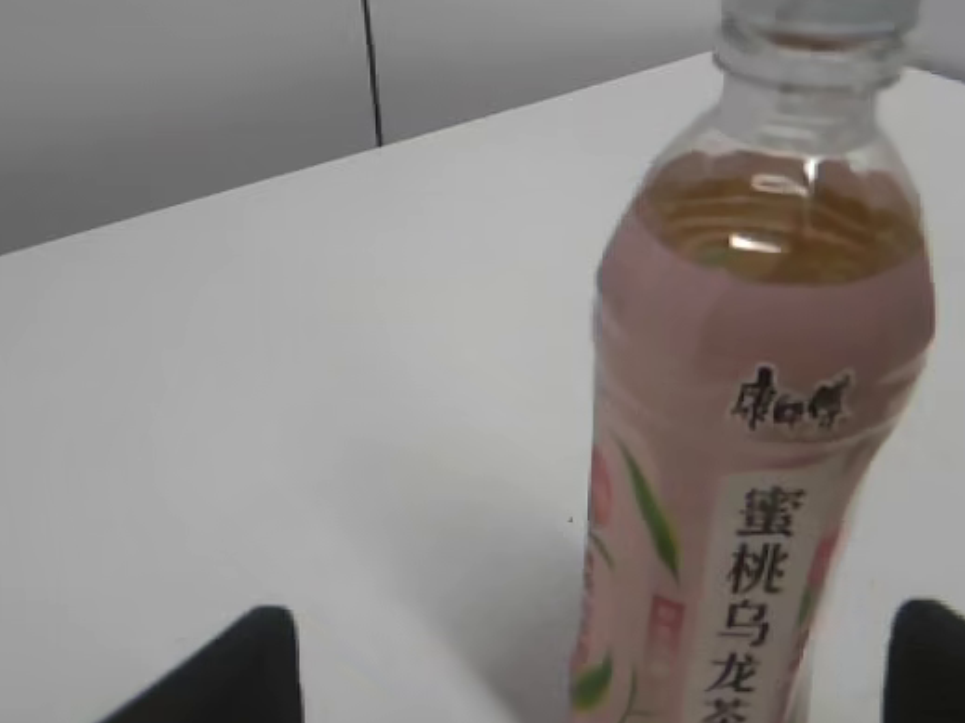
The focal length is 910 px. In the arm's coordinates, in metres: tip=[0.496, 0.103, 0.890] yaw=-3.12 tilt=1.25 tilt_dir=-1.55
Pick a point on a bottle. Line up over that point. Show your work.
Bottle: pixel (765, 320)
Spot straight below the gripper: below the picture
Offset right in the picture ≈ 0.028 m
Offset up in the picture ≈ 0.051 m
Picture right, in the arm's axes = (cos(yaw), sin(yaw)) = (cos(-3.12), sin(-3.12)) = (-1.000, -0.022)
Picture up, in the arm's axes = (-sin(yaw), cos(yaw)) = (0.022, -1.000)
Move = offset right × picture right + offset up × picture up = 0.028 × (-1.000, -0.022) + 0.051 × (0.022, -1.000) = (-0.027, -0.052) m
Target = tip + move = (0.496, 0.103) + (-0.027, -0.052) = (0.469, 0.051) m
Length of the move = √((-0.027)² + (-0.052)²) = 0.059 m
Lined up already (within 0.02 m)? 0.059 ≥ 0.02, so no
